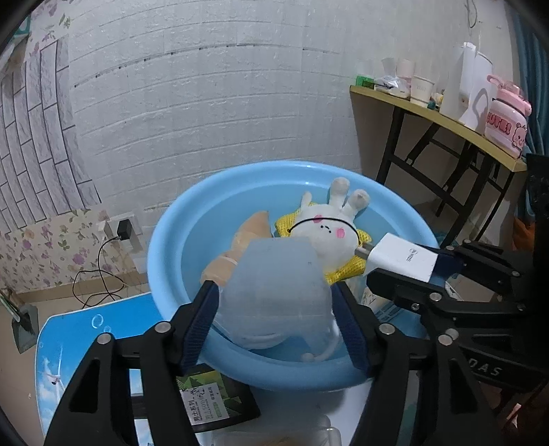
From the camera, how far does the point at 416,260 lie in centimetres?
11.9

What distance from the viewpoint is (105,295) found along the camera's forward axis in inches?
29.14

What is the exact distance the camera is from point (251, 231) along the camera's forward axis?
23.8 cm

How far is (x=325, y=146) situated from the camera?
74.5 cm

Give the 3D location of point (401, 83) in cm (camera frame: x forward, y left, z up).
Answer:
(44.2, -35.9, 40.0)

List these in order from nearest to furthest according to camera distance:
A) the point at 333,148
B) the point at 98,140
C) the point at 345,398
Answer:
the point at 345,398
the point at 98,140
the point at 333,148

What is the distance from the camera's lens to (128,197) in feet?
1.93

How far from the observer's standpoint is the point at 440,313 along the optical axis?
0.250 feet

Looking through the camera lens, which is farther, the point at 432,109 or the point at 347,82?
the point at 347,82

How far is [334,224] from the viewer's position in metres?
0.23

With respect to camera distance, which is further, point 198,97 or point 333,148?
point 333,148

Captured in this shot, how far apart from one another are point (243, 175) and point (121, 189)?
55.0cm

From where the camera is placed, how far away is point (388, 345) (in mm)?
62

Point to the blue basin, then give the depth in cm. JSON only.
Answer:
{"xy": [159, 246], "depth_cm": 15.1}

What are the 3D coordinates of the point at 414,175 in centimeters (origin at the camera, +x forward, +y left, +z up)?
(63.4, -49.0, 16.9)

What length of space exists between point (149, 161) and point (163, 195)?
12.9 centimetres

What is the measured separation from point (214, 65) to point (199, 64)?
41 mm

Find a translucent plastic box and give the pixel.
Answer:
(278,292)

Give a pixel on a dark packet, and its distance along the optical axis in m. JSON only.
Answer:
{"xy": [216, 401], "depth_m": 0.118}

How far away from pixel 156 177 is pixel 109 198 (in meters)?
0.19
